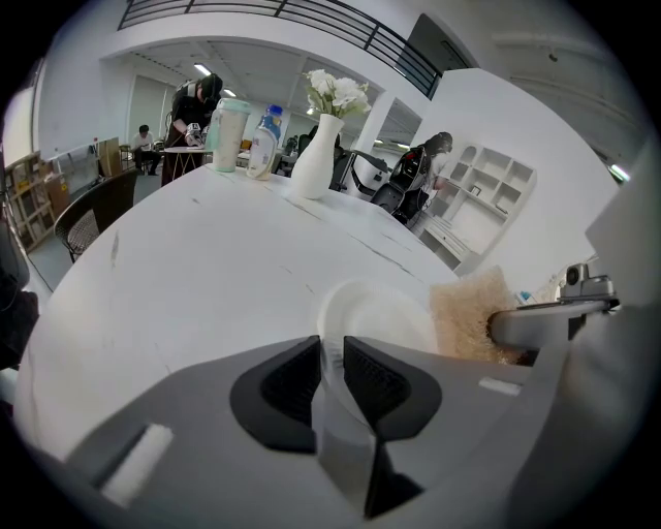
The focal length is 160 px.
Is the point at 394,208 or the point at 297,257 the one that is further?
the point at 394,208

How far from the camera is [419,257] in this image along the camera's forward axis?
14.05 inches

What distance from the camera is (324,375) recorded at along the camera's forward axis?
10.2cm

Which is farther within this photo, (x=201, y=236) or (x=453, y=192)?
(x=453, y=192)

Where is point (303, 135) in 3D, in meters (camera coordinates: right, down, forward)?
(-0.292, -1.356, 1.395)

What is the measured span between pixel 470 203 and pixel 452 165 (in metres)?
0.557

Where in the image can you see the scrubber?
[466,314]

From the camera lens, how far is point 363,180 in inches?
74.61

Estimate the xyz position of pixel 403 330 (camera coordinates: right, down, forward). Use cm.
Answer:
(7.5, 7.0, 14.5)

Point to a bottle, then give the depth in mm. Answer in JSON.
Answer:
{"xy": [264, 143], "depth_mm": 315}

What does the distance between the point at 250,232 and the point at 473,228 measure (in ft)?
7.680

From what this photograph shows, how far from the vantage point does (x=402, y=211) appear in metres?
1.548

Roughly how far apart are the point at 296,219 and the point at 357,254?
122mm

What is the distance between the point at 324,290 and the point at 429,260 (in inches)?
13.29

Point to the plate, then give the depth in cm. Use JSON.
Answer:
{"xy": [377, 314], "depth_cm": 14.7}

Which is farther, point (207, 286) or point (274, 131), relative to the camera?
point (274, 131)

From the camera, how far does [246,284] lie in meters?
0.131

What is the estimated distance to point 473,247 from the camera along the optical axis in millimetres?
1505

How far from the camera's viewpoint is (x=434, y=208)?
1.868 meters

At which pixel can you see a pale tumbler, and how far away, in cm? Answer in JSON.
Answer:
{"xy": [228, 133], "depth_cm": 28.3}

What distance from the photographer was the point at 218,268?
0.131 meters
